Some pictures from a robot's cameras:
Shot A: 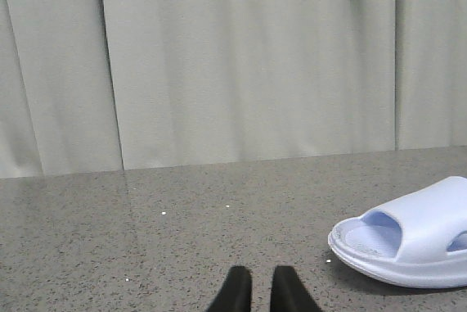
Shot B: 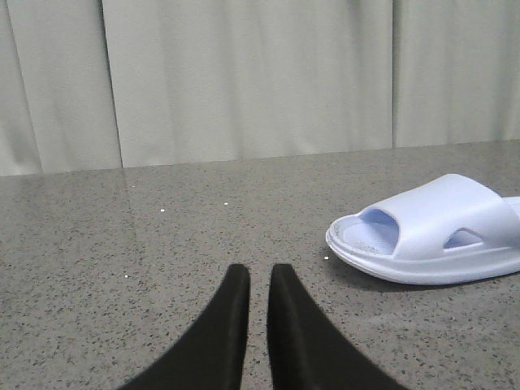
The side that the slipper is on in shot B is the right.
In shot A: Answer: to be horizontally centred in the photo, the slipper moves left.
